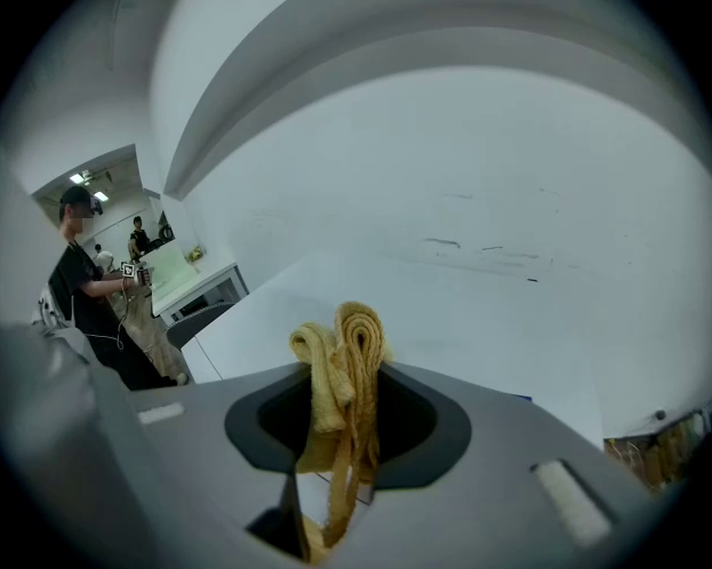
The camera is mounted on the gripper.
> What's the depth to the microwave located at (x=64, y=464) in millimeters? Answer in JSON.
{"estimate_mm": null}
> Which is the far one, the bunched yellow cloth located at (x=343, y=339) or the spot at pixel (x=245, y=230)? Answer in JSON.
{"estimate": "spot at pixel (x=245, y=230)"}
